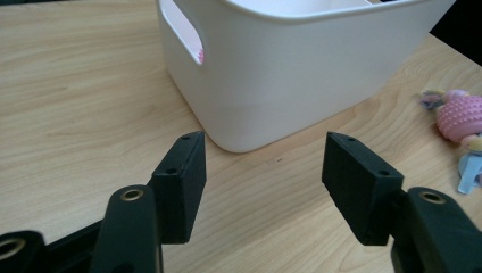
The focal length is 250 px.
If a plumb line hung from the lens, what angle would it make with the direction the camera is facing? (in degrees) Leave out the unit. 37
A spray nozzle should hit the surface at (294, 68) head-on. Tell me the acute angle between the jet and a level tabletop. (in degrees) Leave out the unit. 3
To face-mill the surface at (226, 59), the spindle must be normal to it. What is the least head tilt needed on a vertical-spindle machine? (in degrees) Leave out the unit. 86
